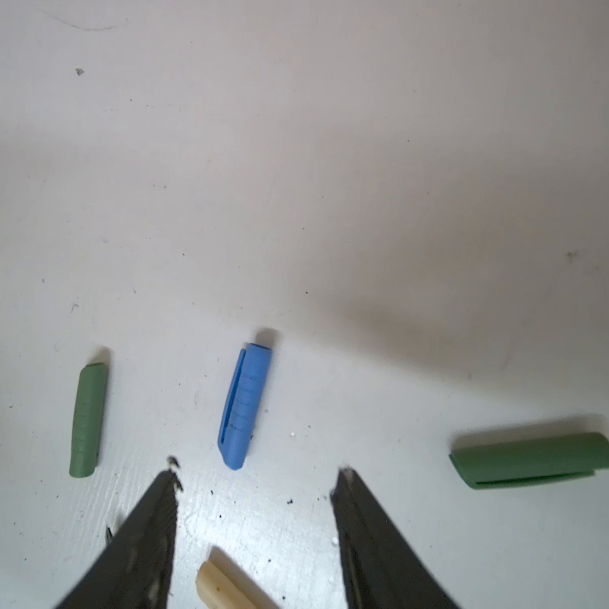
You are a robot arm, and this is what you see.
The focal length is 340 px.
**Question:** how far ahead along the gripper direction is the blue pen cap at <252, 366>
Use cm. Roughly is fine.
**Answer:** about 8 centimeters

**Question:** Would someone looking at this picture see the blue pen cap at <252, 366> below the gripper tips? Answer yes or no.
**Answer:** no

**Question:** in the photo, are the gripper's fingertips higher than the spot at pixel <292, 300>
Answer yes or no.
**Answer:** no

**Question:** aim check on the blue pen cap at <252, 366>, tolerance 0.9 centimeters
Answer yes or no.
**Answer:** no

